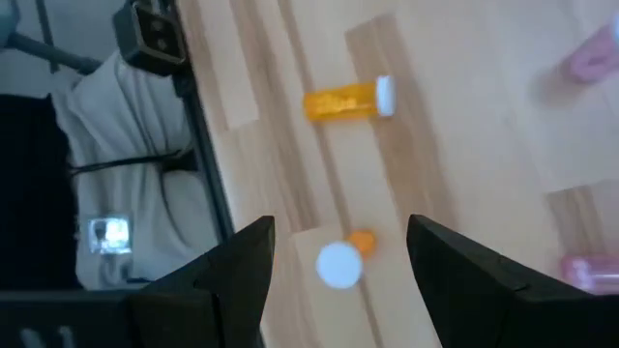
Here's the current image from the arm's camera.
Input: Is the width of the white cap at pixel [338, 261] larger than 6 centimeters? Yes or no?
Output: No
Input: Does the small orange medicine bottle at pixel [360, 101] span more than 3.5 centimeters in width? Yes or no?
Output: No
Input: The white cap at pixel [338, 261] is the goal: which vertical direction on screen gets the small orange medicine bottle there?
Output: Down
